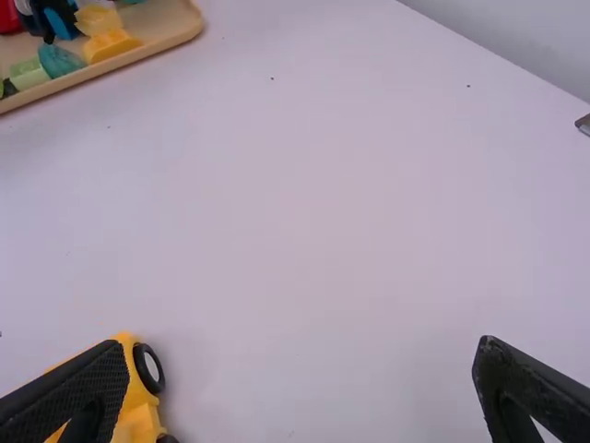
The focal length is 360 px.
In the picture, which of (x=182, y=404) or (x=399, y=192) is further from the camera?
(x=399, y=192)

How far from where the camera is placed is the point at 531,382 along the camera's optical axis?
0.072 meters

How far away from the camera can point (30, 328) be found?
224 millimetres

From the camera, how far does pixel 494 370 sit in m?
0.085

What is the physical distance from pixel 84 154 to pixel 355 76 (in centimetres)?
25.2

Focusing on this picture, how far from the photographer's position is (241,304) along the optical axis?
0.217 metres

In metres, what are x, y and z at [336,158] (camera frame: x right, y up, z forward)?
(0.030, 0.051, 0.275)

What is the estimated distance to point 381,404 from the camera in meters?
0.178

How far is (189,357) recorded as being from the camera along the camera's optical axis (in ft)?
0.663

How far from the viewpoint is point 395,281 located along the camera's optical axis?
8.41 inches

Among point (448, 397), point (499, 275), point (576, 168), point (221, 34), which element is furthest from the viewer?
point (221, 34)

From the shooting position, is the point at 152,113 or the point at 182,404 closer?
the point at 182,404

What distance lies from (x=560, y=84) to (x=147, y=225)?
0.365 metres

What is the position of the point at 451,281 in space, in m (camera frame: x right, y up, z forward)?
(0.090, -0.033, 0.210)

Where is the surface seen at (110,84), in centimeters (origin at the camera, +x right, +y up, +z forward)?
(-19.4, 14.7, 37.3)

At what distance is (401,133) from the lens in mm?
283

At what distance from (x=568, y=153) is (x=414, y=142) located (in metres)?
0.106

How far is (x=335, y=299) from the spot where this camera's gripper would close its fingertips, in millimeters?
119

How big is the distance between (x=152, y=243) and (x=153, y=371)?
3.65 inches

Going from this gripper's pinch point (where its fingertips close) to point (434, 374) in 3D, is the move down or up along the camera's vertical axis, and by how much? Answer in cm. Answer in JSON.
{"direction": "down", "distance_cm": 4.1}

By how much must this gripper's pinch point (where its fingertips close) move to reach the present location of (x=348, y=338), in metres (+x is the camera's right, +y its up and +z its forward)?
(0.028, -0.027, 0.103)

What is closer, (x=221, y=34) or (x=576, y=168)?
(x=576, y=168)

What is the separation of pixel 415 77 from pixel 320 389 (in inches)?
10.74

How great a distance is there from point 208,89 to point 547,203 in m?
0.296

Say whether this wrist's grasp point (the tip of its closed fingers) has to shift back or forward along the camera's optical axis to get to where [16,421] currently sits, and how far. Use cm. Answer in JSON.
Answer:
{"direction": "back", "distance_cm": 3.5}

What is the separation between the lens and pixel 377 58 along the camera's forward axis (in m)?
0.345

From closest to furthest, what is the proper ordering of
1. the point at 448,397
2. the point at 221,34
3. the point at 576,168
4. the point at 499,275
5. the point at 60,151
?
the point at 448,397 < the point at 499,275 < the point at 576,168 < the point at 60,151 < the point at 221,34
